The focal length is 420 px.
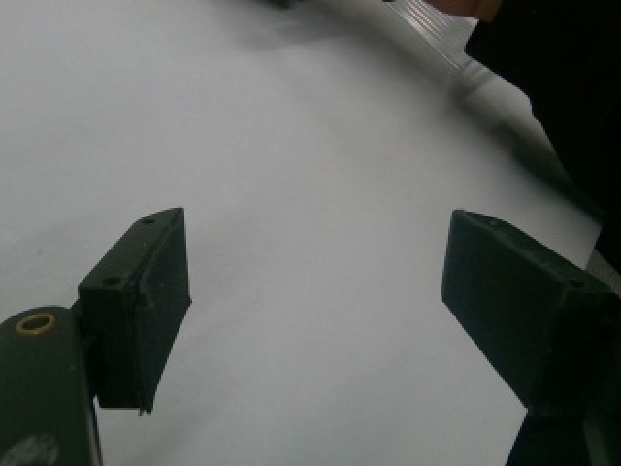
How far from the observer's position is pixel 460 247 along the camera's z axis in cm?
10.3

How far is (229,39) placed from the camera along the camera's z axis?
254mm

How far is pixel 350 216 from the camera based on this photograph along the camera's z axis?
227 millimetres

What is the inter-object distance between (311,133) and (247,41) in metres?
0.075

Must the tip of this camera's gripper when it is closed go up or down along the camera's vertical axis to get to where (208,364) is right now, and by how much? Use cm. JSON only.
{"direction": "down", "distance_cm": 4.7}

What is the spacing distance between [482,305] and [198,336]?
0.340 ft

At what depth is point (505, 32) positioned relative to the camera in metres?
0.325

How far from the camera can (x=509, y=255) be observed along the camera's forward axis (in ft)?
0.283

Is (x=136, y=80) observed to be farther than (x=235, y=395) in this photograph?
Yes

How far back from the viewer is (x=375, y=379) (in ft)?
0.606

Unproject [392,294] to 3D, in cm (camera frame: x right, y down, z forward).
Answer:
(4.0, 3.0, 21.3)

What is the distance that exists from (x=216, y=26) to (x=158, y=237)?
215 millimetres

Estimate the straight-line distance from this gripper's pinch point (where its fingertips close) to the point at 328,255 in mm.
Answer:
96

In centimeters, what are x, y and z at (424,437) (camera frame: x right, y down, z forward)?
(4.7, 8.6, 18.2)

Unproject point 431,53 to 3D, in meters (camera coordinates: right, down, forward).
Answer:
(0.102, -0.153, 0.367)

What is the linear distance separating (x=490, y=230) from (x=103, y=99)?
17.7cm

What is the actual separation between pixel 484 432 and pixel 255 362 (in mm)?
114

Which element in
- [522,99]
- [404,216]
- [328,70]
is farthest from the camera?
[522,99]

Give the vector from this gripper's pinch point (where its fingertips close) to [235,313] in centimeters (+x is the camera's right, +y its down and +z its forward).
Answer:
(-3.0, 3.1, 5.7)

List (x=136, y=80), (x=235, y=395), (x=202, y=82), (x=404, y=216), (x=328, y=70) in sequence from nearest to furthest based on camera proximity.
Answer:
1. (x=235, y=395)
2. (x=136, y=80)
3. (x=202, y=82)
4. (x=404, y=216)
5. (x=328, y=70)

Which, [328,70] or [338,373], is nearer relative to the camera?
[338,373]

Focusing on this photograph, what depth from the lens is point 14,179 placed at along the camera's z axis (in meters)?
0.152

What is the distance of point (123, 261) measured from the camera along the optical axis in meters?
0.075

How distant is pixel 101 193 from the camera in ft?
0.546

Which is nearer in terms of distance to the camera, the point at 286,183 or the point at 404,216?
the point at 286,183

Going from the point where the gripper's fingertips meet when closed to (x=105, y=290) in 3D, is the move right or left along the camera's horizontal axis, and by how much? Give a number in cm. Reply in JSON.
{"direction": "left", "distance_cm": 3.3}

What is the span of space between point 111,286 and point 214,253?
0.366 ft
